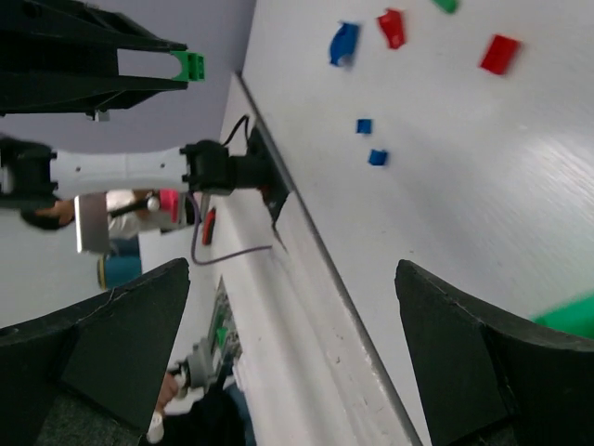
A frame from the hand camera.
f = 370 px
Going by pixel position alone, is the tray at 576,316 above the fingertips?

Nope.

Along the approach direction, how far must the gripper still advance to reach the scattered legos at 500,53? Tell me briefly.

174 mm forward.

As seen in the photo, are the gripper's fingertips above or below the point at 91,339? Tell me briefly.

In the photo, the gripper's fingertips are above the point at 91,339.

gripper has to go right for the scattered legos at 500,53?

Yep

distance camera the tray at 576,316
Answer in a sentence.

The camera is 159 mm from the tray at 576,316.

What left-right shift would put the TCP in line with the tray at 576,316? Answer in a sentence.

That's 126 mm right.

